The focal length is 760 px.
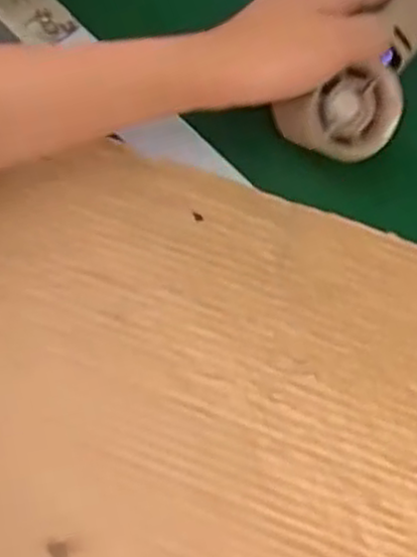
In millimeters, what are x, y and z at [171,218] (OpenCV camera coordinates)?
(-22, -36, 448)

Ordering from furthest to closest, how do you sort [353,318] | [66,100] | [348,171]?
[348,171], [353,318], [66,100]

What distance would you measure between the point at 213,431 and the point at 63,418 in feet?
0.257

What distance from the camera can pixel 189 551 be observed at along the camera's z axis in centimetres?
38.6

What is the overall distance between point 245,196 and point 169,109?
0.245 feet

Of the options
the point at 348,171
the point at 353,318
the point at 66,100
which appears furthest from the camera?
the point at 348,171

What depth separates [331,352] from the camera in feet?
1.395

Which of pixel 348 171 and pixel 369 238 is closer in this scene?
pixel 369 238

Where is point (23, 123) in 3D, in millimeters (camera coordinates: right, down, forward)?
(-96, -80, 387)

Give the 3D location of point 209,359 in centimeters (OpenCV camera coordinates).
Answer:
(0.0, 4.4, 42.0)

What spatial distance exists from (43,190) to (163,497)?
0.187 meters

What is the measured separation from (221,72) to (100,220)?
0.114 meters

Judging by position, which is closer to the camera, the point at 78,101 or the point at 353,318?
the point at 78,101

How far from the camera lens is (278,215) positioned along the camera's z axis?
454 millimetres

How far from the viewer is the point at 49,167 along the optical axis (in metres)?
0.454

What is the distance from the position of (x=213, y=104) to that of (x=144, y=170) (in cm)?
6.4

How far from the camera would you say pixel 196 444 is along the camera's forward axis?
0.404 m

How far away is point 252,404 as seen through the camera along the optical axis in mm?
413

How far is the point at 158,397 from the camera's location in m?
0.411

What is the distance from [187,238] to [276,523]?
0.161m

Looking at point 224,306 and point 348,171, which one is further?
point 348,171

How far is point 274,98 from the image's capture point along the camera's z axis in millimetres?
420

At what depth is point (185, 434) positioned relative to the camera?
0.405 meters
